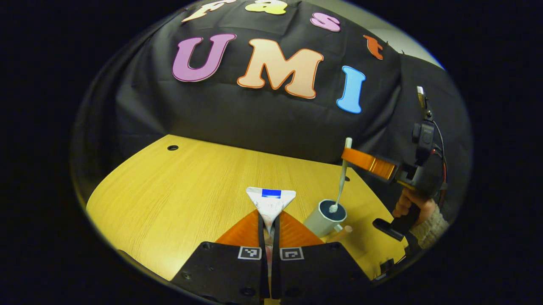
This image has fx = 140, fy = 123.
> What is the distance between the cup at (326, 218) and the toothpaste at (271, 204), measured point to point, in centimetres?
17.1 cm
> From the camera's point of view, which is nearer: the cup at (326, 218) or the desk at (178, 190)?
The cup
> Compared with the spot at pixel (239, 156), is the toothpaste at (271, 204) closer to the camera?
Yep
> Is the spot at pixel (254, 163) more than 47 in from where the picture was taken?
Nope
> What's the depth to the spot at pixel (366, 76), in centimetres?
48.5 cm
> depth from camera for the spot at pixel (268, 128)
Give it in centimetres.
61.4 cm
